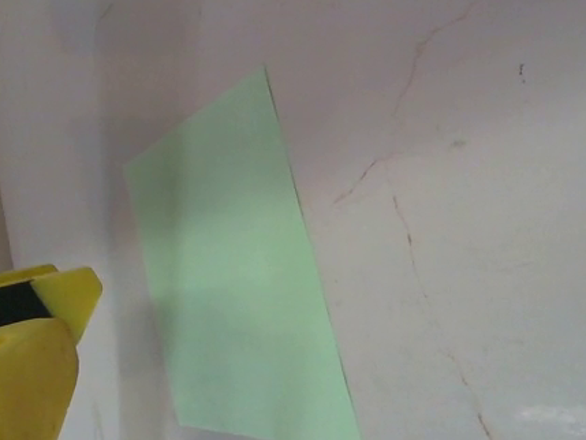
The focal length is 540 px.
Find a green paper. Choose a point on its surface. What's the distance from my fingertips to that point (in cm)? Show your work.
Where the fingertips would meet: at (342, 347), depth ≈ 9.4 cm
Green paper: at (235, 289), depth ≈ 31.6 cm
Forward = object depth − fingertip depth = 31.6 − 9.4 = 22.2 cm
Right of the fingertips ≈ -6.0 cm
Down from the fingertips ≈ 4.5 cm
Straight-line distance = √(forward² + right² + down²) = √(22.2² + (-6.0)² + 4.5²) = 23.4 cm
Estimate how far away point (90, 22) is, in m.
0.436
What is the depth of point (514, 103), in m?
0.181
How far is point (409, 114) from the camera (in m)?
0.213
